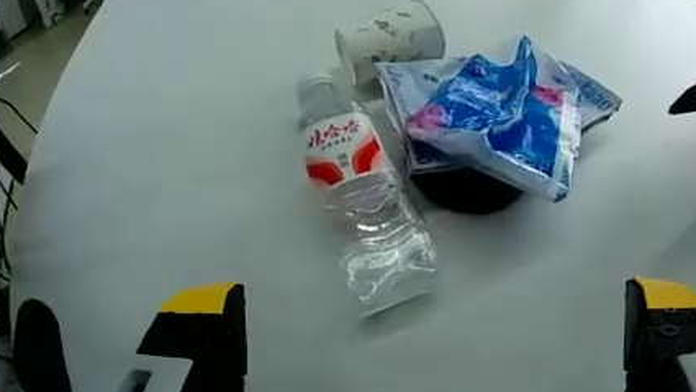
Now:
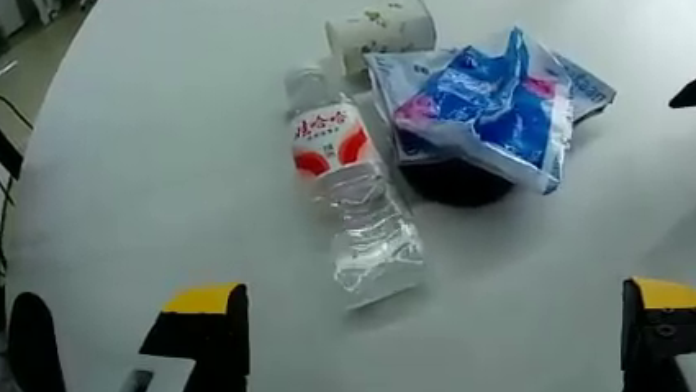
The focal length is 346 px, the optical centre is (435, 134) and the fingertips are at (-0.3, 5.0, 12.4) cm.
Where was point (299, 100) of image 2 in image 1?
[311, 109]
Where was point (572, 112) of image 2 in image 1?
[580, 120]
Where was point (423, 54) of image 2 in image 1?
[432, 63]
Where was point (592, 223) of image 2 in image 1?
[598, 230]
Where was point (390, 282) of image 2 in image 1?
[403, 290]
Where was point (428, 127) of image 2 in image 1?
[440, 136]
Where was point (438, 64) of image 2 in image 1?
[447, 73]
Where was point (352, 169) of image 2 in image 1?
[366, 179]
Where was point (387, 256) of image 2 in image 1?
[400, 265]
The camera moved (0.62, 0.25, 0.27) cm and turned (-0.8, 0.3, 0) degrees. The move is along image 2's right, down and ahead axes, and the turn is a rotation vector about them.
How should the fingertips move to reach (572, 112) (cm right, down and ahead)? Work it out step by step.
Same point in image 1: (580, 120)
Lens distortion: small
Without the rotation = (580, 120) rotated by (0.8, -0.3, 0) degrees = (578, 115)
Shift in x = 578 - 572 = 6 px, too small to triangulate
Depth: about 25.3 cm
Right of the camera: about 10.6 cm
Down from the camera: about -1.7 cm
Offset = (right, down, depth) - fingertips = (10.6, -1.7, 25.3) - (-0.3, 5.0, 12.4) = (10.9, -6.7, 12.9) cm
Between the fingers? no
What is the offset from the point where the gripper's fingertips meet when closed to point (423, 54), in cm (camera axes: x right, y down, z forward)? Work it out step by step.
Same point in image 1: (432, 63)
Lens distortion: small
Without the rotation = (432, 63) rotated by (0.8, -0.3, 0) degrees = (430, 58)
Shift in x = 430 - 423 = 7 px, too small to triangulate
Depth: about 28.7 cm
Right of the camera = (x - centre x) * depth / focal length = (423 - 435) * 28.7 / 346 = -1.0 cm
Down from the camera = (y - centre y) * depth / focal length = (54 - 134) * 28.7 / 346 = -6.6 cm
Offset = (right, down, depth) - fingertips = (-1.0, -6.6, 28.7) - (-0.3, 5.0, 12.4) = (-0.7, -11.6, 16.3) cm
Between the fingers? no
